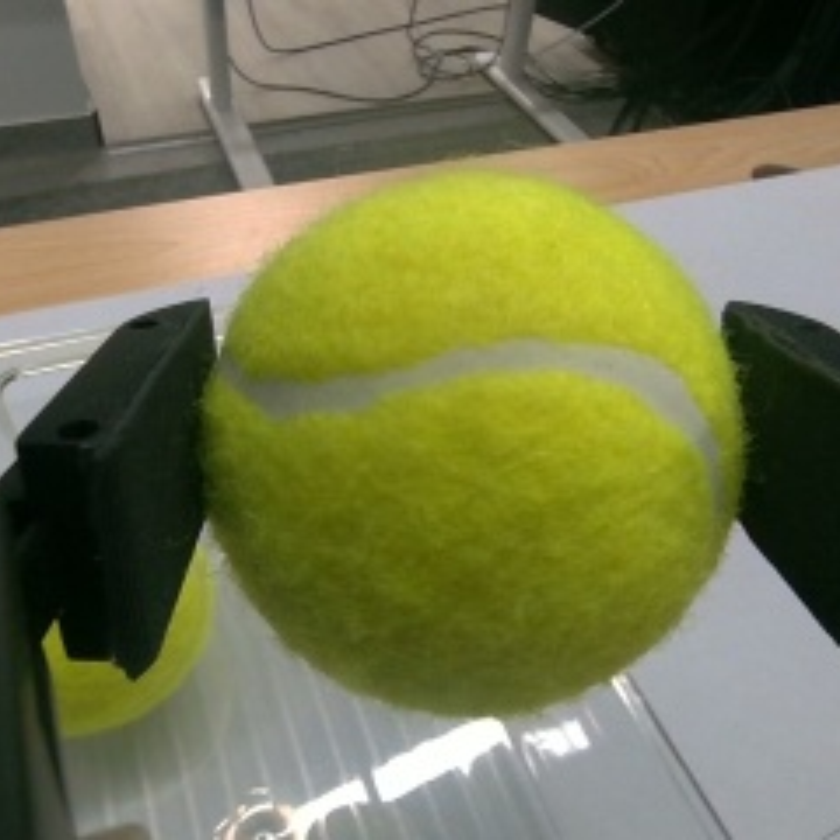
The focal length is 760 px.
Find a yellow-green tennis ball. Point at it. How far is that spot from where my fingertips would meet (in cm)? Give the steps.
Where the fingertips would meet: pixel (449, 387), depth ≈ 10.8 cm
Yellow-green tennis ball: pixel (474, 411), depth ≈ 7.9 cm
Ahead = object depth - fingertip depth = 7.9 - 10.8 = -2.9 cm
Right of the fingertips ≈ 0.1 cm
Down from the fingertips ≈ 0.4 cm
Distance = sqrt(ahead^2 + right^2 + down^2) = sqrt((-2.9)^2 + 0.1^2 + 0.4^2) = 2.9 cm
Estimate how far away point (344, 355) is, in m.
0.084
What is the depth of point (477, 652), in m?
0.085
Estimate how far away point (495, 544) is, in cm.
8.0
